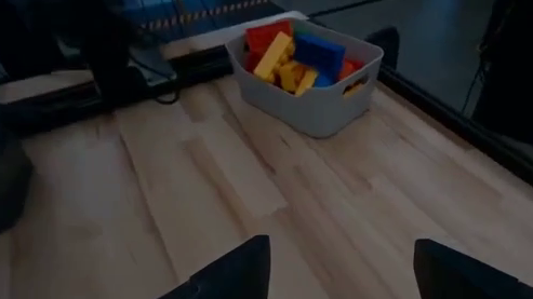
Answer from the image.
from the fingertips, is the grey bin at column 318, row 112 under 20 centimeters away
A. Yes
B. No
B

